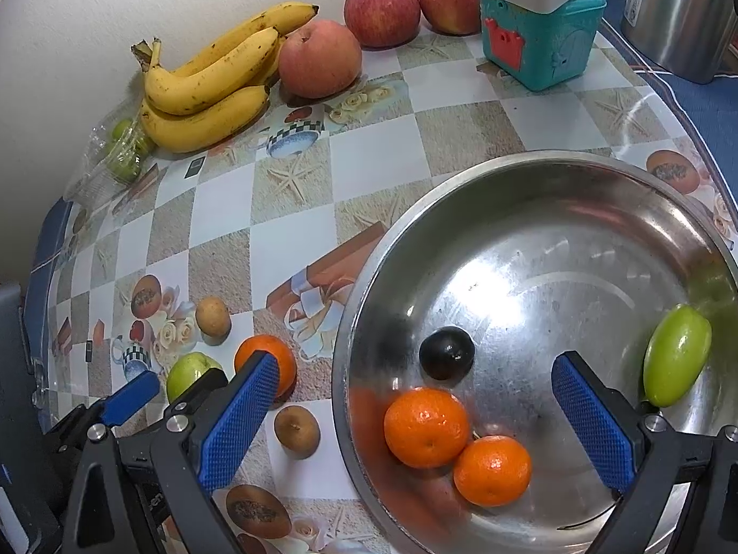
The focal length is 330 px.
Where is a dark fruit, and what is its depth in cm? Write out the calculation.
Pixel: (447, 353)
Edges: (432, 378), (462, 329)
Size in the image = √((462 - 432)² + (378 - 329)²) = 57 px
Physical size ≈ 2.8 cm
Distance = focal length × physical size / size in the image = 330 × 2.8 / 57 = 16.2 cm
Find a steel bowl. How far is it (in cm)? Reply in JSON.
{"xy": [522, 160], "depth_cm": 16.5}
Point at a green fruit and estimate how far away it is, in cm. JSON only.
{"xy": [677, 356], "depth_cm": 11.8}
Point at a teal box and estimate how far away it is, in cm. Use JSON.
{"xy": [538, 31], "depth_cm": 16.9}
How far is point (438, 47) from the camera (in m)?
0.262
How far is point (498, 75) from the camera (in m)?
0.236
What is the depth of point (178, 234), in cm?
23.2
